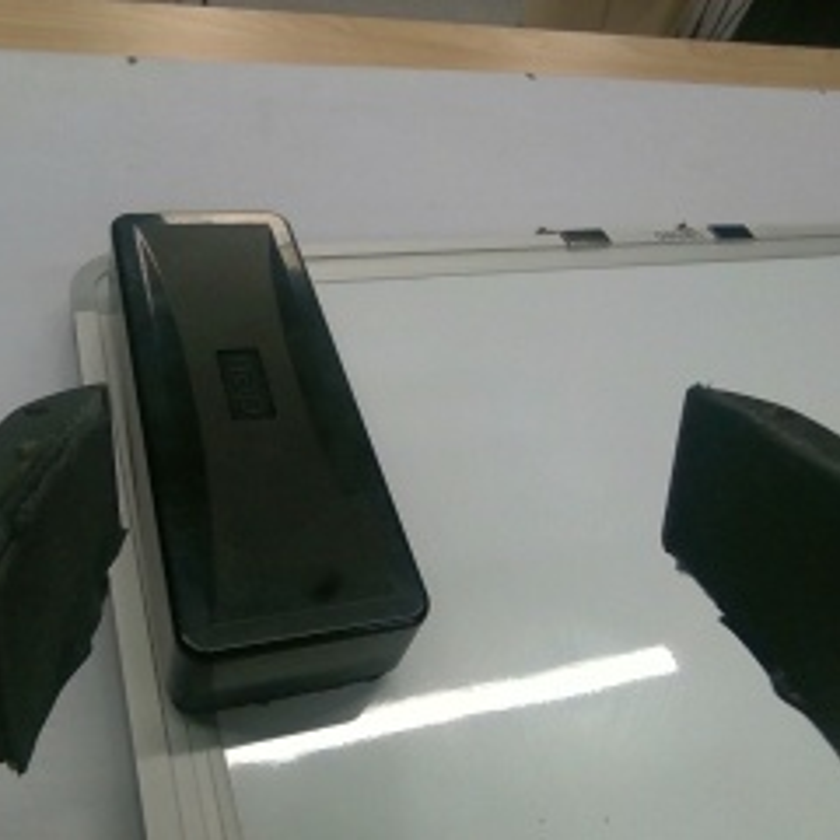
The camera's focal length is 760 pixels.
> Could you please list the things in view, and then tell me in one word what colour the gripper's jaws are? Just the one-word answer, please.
Black
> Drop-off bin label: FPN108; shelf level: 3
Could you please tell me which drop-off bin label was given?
The drop-off bin label is FPN108.
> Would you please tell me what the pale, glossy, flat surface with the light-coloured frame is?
A whiteboard
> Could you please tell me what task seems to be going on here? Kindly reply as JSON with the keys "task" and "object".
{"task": "picking up or placing an object on a whiteboard", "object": "black whiteboard eraser"}
> open gripper how much for the black whiteboard eraser at [257, 435] (centimeters)? Answer in a sentence.
The estimated width of the black whiteboard eraser at [257, 435] is 4.8 centimeters.
